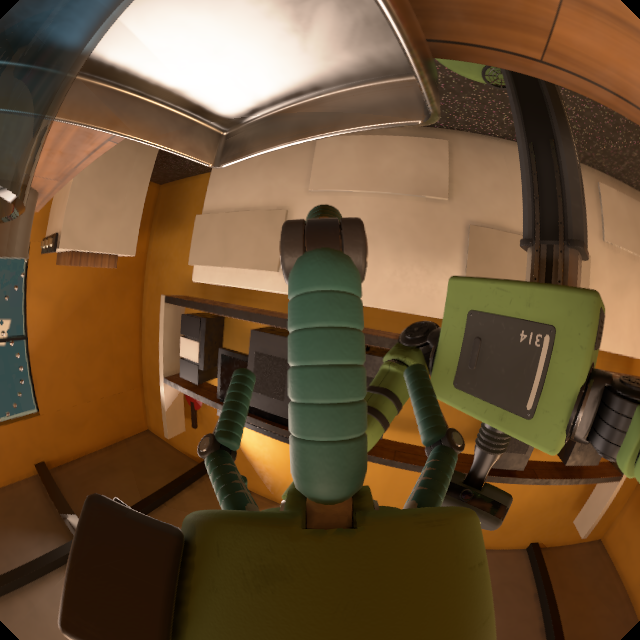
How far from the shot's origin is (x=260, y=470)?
7.248 feet

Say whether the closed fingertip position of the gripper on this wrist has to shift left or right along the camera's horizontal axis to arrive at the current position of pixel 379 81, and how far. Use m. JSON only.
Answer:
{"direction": "right", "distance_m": 0.045}

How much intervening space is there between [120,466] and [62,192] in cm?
268.8

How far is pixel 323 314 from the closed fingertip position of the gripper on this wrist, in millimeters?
91

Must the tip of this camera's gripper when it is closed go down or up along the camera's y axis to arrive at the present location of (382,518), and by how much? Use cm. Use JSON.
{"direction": "down", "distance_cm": 2.4}

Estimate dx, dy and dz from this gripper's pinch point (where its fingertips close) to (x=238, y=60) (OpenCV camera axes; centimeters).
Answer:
(-7.1, -22.0, 0.2)

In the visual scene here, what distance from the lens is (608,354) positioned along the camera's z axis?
3.688 feet

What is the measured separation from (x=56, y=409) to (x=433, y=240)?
351.9cm

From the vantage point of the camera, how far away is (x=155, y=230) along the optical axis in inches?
99.16

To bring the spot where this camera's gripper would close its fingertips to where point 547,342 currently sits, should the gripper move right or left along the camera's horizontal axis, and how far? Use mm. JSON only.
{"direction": "right", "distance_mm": 295}

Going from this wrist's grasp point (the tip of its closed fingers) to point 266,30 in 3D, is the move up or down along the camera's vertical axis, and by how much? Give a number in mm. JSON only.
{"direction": "up", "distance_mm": 212}

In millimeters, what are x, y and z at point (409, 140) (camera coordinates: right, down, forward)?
(498, -999, 1181)

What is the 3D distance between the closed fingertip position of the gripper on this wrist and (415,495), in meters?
0.085

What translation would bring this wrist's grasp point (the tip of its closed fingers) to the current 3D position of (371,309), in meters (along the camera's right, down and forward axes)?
(0.344, -0.078, 1.636)

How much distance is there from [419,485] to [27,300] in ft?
9.518

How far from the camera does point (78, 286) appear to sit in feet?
5.976

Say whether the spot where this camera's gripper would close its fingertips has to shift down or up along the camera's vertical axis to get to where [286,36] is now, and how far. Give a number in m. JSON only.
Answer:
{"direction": "up", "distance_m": 0.211}

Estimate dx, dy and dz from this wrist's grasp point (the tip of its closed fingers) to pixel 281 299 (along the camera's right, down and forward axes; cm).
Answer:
(-29.7, -16.3, 186.4)

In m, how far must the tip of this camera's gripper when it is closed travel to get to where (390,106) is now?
0.180

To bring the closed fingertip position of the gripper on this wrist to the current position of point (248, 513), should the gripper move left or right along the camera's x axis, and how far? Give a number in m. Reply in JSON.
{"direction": "left", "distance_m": 0.017}
